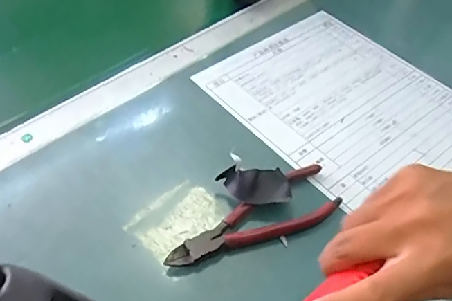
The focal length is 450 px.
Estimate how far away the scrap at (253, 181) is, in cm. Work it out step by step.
Edge pixels: (218, 175), (290, 199)
Real size across the view ≈ 6.5 cm
Size in the image = √((290 − 218)² + (199 − 175)²) = 76 px
Distance from the camera = focal length × real size / size in the image = 450 × 6.5 / 76 = 38.5 cm
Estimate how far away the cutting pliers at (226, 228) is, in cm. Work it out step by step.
Edge pixels: (170, 267), (321, 168)
Real size across the view ≈ 14.9 cm
Size in the image = √((321 − 170)² + (267 − 168)²) = 181 px
Distance from the camera = focal length × real size / size in the image = 450 × 14.9 / 181 = 37.0 cm
